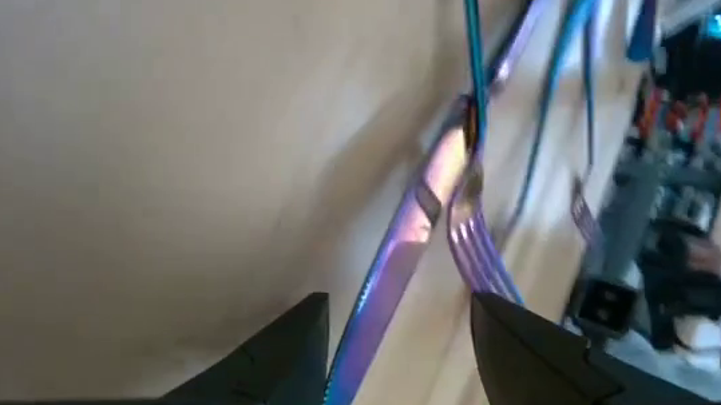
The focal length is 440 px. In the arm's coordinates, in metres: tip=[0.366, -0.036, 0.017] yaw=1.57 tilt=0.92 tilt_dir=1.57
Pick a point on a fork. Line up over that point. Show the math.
Fork: at (476, 247)
Going straight down, the gripper lands at: (324, 286)
Offset right in the picture ≈ 0.079 m
Offset up in the picture ≈ -0.010 m, after correcting for the viewing angle (in raw pixels, the point is above the landing spot)
Picture right, in the arm's axes = (cos(yaw), sin(yaw)) = (cos(1.57), sin(1.57)) = (0.001, 1.000)
Picture up, in the arm's axes = (-sin(yaw), cos(yaw)) = (-1.000, 0.001)
Move = offset right * picture right + offset up * picture up = 0.079 * (0.001, 1.000) + (-0.010) * (-1.000, 0.001) = (0.010, 0.079) m
Goal = tip + move = (0.366, -0.036) + (0.010, 0.079) = (0.376, 0.043) m
Length of the move = sqrt(0.010^2 + 0.079^2) = 0.080 m
Lined up to begin with (within 0.02 m)? 0.080 >= 0.02, so no
